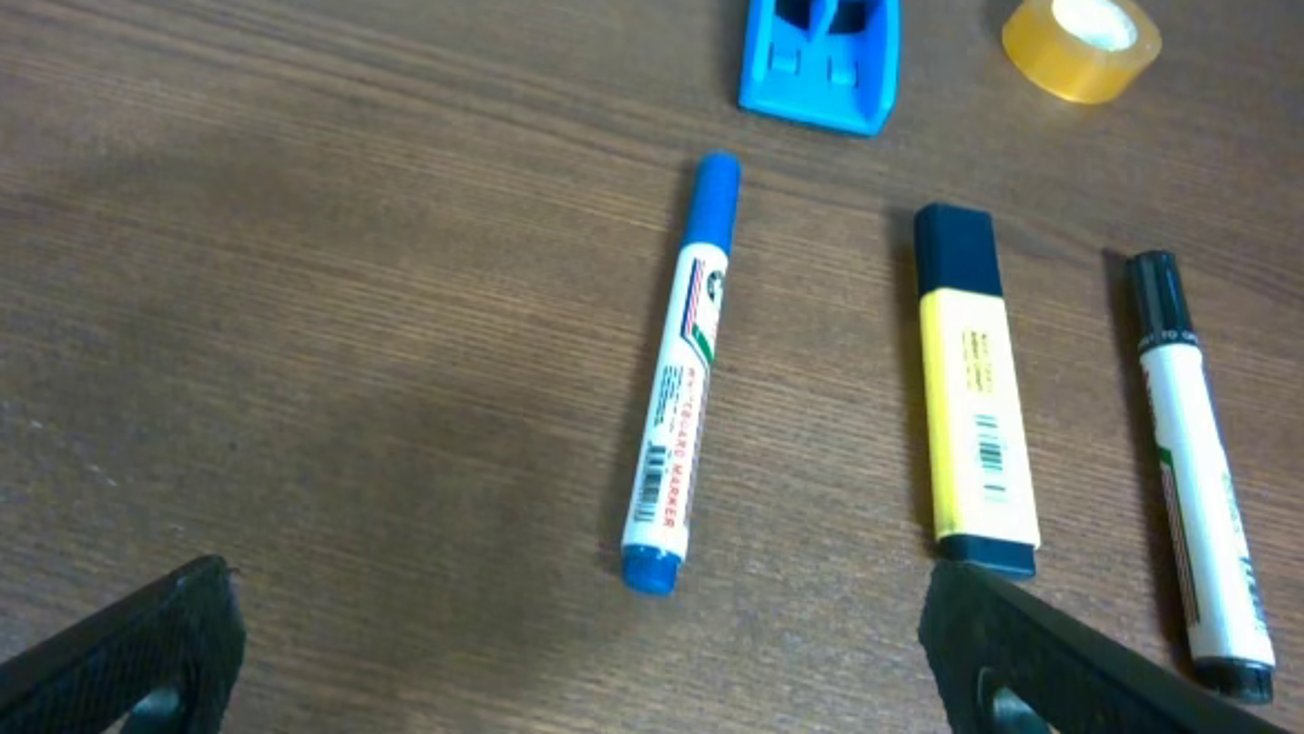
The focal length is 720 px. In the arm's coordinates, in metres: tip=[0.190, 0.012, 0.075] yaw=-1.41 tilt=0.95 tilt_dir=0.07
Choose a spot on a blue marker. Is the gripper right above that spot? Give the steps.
Blue marker: pixel (655, 526)
Going straight down, the gripper lands at: (541, 658)
Offset right in the image ≈ 0.025 m
Offset up in the image ≈ 0.028 m
Image right, in the arm's axes = (cos(yaw), sin(yaw)) = (cos(-1.41), sin(-1.41)) = (0.160, -0.987)
Image up, in the arm's axes = (-sin(yaw), cos(yaw)) = (0.987, 0.160)
Move = offset right × image right + offset up × image up = 0.025 × (0.160, -0.987) + 0.028 × (0.987, 0.160) = (0.032, -0.020) m
New position = tip + move = (0.190, 0.012) + (0.032, -0.020) = (0.222, -0.008) m
Length of the move = √(0.032² + (-0.020)²) = 0.038 m
Lined up (within 0.02 m)? 0.038 ≥ 0.02, so no
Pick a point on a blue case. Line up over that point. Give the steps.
Blue case: pixel (823, 16)
Going straight down, the gripper lands at: (541, 658)
Offset right in the image ≈ 0.096 m
Offset up in the image ≈ 0.221 m
Image right, in the arm's axes = (cos(yaw), sin(yaw)) = (cos(-1.41), sin(-1.41)) = (0.160, -0.987)
Image up, in the arm's axes = (-sin(yaw), cos(yaw)) = (0.987, 0.160)
Move = offset right × image right + offset up × image up = 0.096 × (0.160, -0.987) + 0.221 × (0.987, 0.160) = (0.233, -0.059) m
New position = tip + move = (0.190, 0.012) + (0.233, -0.059) = (0.423, -0.047) m
Length of the move = √(0.233² + (-0.059)²) = 0.240 m
Lined up to begin with (within 0.02 m)? 0.240 ≥ 0.02, so no
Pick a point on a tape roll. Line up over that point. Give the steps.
Tape roll: pixel (1078, 34)
Going straight down, the gripper lands at: (541, 658)
Offset right in the image ≈ 0.205 m
Offset up in the image ≈ 0.230 m
Image right, in the arm's axes = (cos(yaw), sin(yaw)) = (cos(-1.41), sin(-1.41)) = (0.160, -0.987)
Image up, in the arm's axes = (-sin(yaw), cos(yaw)) = (0.987, 0.160)
Move = offset right × image right + offset up × image up = 0.205 × (0.160, -0.987) + 0.230 × (0.987, 0.160) = (0.260, -0.166) m
New position = tip + move = (0.190, 0.012) + (0.260, -0.166) = (0.450, -0.154) m
Length of the move = √(0.260² + (-0.166)²) = 0.308 m
Lined up to begin with (within 0.02 m)? 0.308 ≥ 0.02, so no
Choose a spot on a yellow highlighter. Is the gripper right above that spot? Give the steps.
Yellow highlighter: pixel (985, 513)
Going straight down, the gripper lands at: (541, 658)
Offset right in the image ≈ 0.113 m
Offset up in the image ≈ 0.035 m
Image right, in the arm's axes = (cos(yaw), sin(yaw)) = (cos(-1.41), sin(-1.41)) = (0.160, -0.987)
Image up, in the arm's axes = (-sin(yaw), cos(yaw)) = (0.987, 0.160)
Move = offset right × image right + offset up × image up = 0.113 × (0.160, -0.987) + 0.035 × (0.987, 0.160) = (0.053, -0.106) m
New position = tip + move = (0.190, 0.012) + (0.053, -0.106) = (0.243, -0.094) m
Length of the move = √(0.053² + (-0.106)²) = 0.119 m
Lined up (within 0.02 m)? 0.119 ≥ 0.02, so no
